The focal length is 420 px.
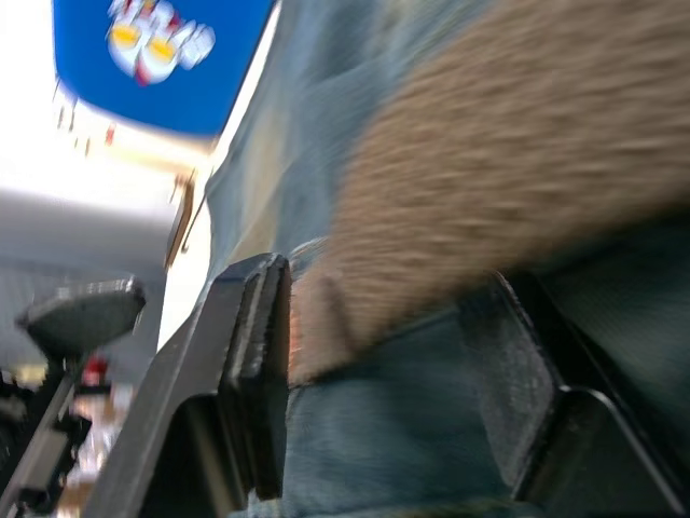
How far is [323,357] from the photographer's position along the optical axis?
0.363 ft

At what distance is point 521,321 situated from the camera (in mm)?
66

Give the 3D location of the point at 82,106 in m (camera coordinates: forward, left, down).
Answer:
(0.516, 0.321, -0.182)

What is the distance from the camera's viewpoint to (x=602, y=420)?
0.183 feet

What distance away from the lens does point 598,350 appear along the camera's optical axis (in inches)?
2.46

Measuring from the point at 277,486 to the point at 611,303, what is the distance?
63 millimetres

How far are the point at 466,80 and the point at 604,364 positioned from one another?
0.05 metres

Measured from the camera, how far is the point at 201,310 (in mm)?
68

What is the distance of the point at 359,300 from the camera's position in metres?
0.09

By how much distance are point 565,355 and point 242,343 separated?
0.05 m

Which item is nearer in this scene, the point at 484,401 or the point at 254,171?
the point at 484,401

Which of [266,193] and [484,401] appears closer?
[484,401]

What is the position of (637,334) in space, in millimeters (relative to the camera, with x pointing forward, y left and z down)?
(69, -48, 13)

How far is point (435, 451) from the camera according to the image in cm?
8.9

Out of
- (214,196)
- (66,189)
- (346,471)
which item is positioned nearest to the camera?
(346,471)

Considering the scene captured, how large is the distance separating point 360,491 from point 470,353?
5.1 centimetres

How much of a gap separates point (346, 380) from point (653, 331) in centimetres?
6.9

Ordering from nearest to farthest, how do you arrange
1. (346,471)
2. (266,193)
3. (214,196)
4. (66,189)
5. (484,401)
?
(484,401), (346,471), (266,193), (214,196), (66,189)

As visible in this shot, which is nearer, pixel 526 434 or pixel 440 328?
pixel 526 434

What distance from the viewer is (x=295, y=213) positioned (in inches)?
7.49

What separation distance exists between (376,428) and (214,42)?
0.49 metres

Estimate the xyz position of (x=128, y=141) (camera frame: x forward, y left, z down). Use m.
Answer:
(0.619, 0.315, -0.165)

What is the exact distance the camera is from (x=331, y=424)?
11.3cm
